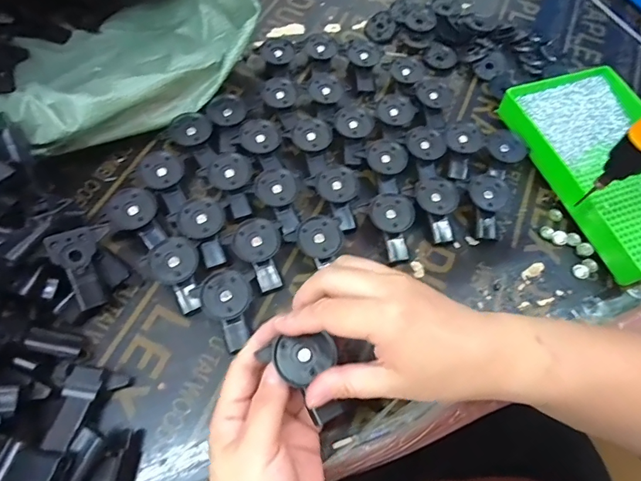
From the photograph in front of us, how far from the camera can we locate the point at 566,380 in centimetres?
26.0

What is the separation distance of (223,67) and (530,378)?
39.4 centimetres

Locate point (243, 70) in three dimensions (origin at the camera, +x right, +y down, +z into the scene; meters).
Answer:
(-0.097, -0.214, 0.532)

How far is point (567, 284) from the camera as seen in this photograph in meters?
0.419

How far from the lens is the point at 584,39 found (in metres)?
0.593

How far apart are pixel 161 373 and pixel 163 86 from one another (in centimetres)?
27.4

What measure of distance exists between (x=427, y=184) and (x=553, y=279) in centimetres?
15.7

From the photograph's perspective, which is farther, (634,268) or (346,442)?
(634,268)

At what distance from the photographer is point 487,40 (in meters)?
0.546

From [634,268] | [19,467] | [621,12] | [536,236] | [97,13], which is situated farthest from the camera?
[621,12]

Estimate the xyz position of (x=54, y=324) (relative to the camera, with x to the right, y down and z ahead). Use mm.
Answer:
(-225, 71, 357)

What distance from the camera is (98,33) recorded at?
527 mm

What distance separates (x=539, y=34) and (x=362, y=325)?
54.1 centimetres

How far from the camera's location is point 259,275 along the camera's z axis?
0.386 meters

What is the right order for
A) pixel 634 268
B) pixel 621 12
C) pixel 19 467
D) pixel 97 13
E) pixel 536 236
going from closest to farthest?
pixel 19 467, pixel 634 268, pixel 536 236, pixel 97 13, pixel 621 12

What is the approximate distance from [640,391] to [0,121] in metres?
0.522

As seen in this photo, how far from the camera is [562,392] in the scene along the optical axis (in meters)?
0.263

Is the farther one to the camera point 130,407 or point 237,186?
point 237,186

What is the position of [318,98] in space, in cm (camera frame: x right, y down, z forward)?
(-0.2, -16.1, 47.9)

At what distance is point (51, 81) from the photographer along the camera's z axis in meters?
0.483

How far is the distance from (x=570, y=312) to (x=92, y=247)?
438 mm

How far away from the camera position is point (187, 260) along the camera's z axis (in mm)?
375
